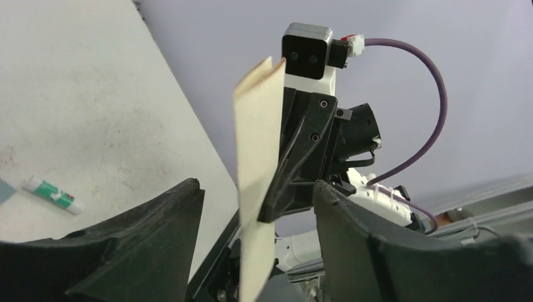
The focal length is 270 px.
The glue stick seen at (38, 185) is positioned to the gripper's left.
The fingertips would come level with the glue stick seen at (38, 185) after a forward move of 11.5 cm.
